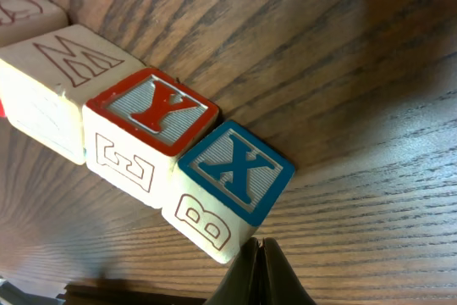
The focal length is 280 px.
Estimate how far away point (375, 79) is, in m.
0.072
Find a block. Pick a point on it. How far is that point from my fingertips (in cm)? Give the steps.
Where the fingertips would meet: at (257, 252), depth ≈ 9.5 cm
Block: at (231, 176), depth ≈ 8.6 cm
Forward = object depth − fingertip depth = 8.6 − 9.5 = -0.9 cm
Right of the fingertips ≈ -0.8 cm
Down from the fingertips ≈ -2.7 cm
Total distance = √(forward² + right² + down²) = √((-0.9)² + (-0.8)² + (-2.7)²) = 3.0 cm
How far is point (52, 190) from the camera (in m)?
0.202
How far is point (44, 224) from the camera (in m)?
0.261
